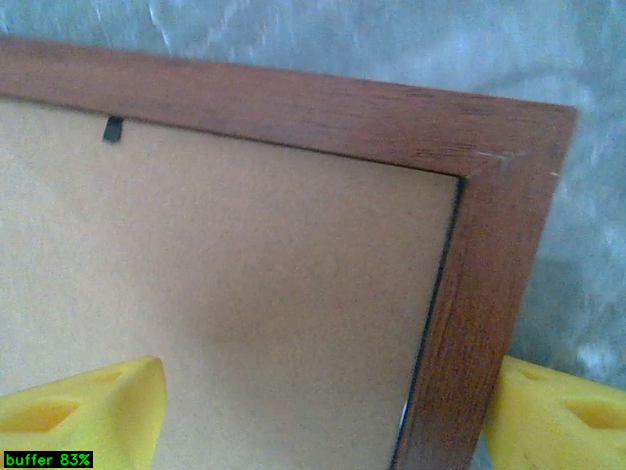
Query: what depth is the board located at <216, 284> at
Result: Approx. 11.0 cm.
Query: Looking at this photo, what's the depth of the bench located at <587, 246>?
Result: Approx. 8.4 cm.
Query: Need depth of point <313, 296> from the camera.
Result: Approx. 10.3 cm.
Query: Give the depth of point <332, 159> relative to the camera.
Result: Approx. 9.3 cm.
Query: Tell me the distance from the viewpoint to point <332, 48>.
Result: Approx. 9.1 cm.
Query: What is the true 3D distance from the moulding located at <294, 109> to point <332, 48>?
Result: Approx. 1.9 cm.
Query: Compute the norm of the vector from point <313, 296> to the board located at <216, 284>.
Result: Approx. 2.9 cm.
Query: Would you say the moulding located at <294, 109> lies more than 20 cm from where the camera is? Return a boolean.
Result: False
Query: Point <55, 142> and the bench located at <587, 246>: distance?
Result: Approx. 14.6 cm.
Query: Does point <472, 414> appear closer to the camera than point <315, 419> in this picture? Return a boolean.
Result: True
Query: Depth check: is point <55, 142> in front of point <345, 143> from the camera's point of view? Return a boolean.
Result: False
